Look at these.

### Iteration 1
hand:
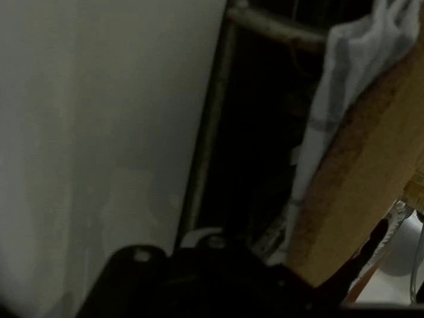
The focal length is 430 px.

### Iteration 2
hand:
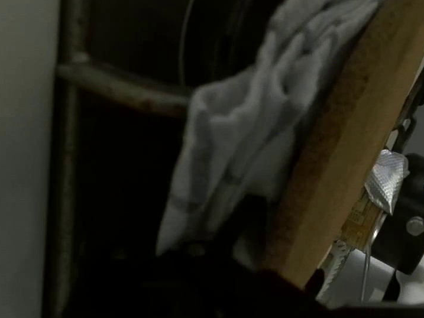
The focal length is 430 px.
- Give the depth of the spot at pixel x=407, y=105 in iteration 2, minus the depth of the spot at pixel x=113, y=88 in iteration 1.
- 35.0 cm.
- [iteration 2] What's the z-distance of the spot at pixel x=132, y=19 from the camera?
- 12.2 cm.
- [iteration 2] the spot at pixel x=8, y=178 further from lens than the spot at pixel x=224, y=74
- No.
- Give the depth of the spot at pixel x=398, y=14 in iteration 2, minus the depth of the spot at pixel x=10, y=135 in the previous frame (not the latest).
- 2.9 cm.
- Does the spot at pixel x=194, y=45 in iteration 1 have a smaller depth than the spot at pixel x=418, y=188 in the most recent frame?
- Yes.
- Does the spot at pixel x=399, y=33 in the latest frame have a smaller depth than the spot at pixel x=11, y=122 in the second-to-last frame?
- No.
